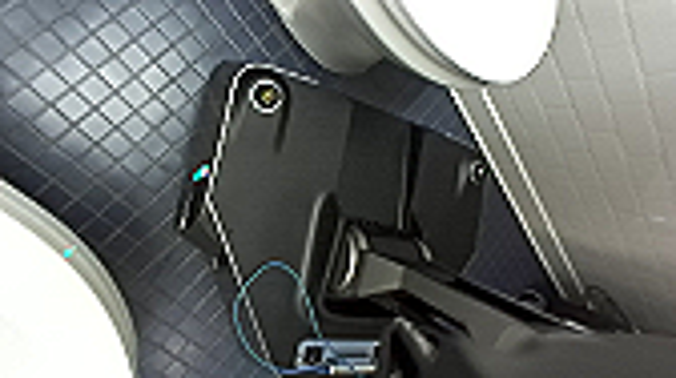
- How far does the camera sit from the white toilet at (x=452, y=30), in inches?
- 21.0 in
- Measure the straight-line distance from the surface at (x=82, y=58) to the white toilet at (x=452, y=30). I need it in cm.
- 69.1 cm
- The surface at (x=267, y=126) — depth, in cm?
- 61.1 cm
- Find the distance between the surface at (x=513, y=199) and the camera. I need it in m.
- 1.384 m
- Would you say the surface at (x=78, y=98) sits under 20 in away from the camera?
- no
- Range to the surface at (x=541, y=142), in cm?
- 109.2 cm
